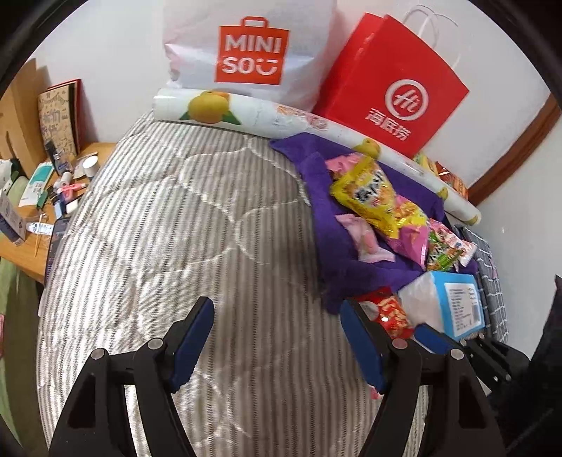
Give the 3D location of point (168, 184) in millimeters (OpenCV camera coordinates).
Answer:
(-115, -63, 201)

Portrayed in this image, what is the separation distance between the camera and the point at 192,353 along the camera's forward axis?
8.0 centimetres

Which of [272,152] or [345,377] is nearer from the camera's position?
[345,377]

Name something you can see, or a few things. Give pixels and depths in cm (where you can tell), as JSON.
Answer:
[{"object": "cluttered wooden desk", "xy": [32, 211]}, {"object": "white Miniso bag", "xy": [253, 53]}, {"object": "fruit-printed roll", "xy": [246, 113], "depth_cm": 24.6}, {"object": "packet", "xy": [392, 313], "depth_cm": 18.5}, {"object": "red paper bag", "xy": [393, 88], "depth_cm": 24.6}]

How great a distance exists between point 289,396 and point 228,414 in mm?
50

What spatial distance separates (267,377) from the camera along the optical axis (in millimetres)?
145

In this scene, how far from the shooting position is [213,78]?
0.718 ft

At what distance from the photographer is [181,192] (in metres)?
0.203

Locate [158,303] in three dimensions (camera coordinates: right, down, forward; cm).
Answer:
(-9.2, 4.6, 14.5)

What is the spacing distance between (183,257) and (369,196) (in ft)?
0.609

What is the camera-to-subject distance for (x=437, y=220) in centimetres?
35.0

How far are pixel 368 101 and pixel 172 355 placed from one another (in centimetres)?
40.1

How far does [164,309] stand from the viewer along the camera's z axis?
0.474 feet

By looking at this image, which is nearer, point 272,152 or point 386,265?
point 386,265

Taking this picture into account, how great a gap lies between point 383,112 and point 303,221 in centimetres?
26.3

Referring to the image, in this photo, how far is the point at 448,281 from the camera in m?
0.191

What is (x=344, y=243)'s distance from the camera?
0.183 m

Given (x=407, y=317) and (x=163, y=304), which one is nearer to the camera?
(x=163, y=304)
